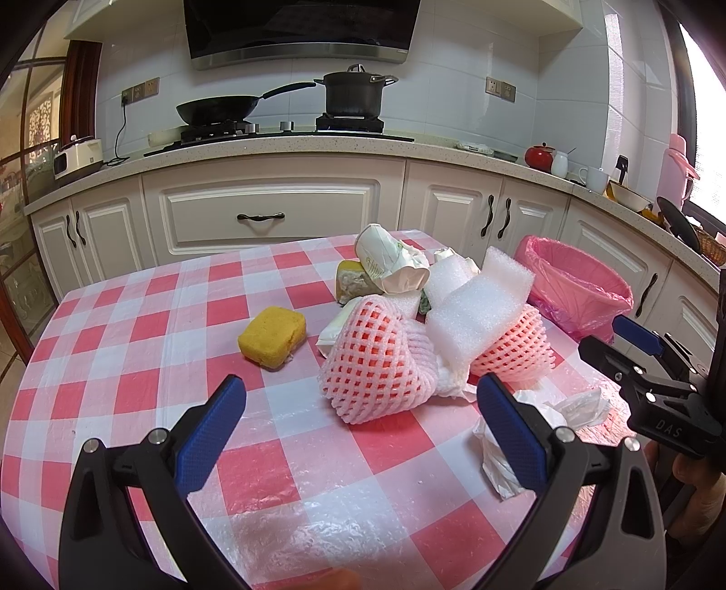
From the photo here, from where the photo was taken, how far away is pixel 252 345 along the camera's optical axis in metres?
0.247

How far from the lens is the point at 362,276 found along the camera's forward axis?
0.333m

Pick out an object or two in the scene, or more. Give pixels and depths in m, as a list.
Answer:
- white cabinet counter (272, 213): 0.682 m
- red-checked table (136, 372): 0.226 m
- pink-lined bin (576, 286): 0.321 m
- yellow sponge (272, 336): 0.259 m
- pot (354, 93): 0.704 m
- pan (218, 109): 0.654 m

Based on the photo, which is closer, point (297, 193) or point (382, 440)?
point (382, 440)

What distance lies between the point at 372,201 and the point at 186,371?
597 millimetres

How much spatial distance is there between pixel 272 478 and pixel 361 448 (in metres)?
0.075

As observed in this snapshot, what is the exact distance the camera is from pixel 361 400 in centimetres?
19.1

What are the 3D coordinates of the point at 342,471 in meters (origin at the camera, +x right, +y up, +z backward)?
(-0.015, -0.130, -0.182)

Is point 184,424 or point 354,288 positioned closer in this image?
point 184,424

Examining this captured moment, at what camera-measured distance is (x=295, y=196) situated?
66.4cm

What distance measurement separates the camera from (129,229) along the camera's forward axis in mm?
626

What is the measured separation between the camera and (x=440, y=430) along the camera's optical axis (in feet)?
0.711

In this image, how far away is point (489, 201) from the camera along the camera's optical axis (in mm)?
716

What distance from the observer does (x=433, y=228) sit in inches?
29.65

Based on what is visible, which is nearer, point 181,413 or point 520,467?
point 520,467

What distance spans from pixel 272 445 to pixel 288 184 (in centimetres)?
62.1

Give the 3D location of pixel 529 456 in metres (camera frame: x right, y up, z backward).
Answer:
(0.052, -0.049, -0.066)

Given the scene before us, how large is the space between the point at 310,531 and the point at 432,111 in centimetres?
139.1
